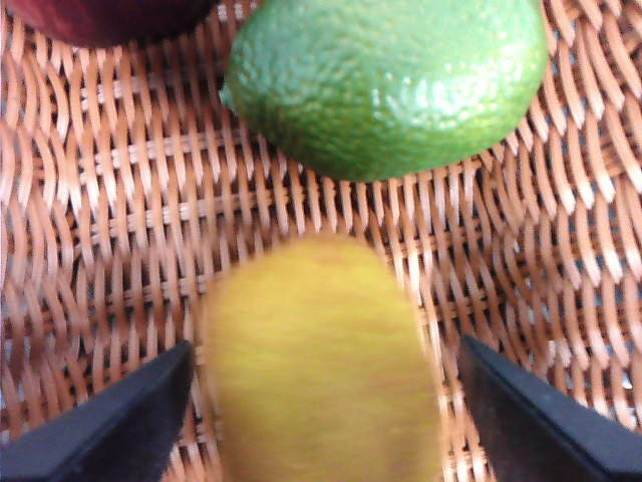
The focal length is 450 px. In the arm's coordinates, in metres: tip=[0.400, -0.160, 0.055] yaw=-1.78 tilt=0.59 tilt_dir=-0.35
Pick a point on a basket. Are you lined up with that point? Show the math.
Basket: pixel (138, 191)
Going straight down, the gripper lands at: (332, 351)
Error right in the picture ≈ -0.060 m
Error up in the picture ≈ 0.050 m
Picture right, in the arm's axes = (cos(yaw), sin(yaw)) = (cos(-1.78), sin(-1.78)) = (-0.208, -0.978)
Picture up, in the arm's axes = (-sin(yaw), cos(yaw)) = (0.978, -0.208)
Move = error right · picture right + error up · picture up = -0.060 · (-0.208, -0.978) + 0.050 · (0.978, -0.208) = (0.061, 0.048) m
Target = tip + move = (0.400, -0.160) + (0.061, 0.048) = (0.461, -0.112) m
Distance to move = √(0.061² + 0.048²) = 0.078 m
Lined up (within 0.02 m)? 0.078 ≥ 0.02, so no
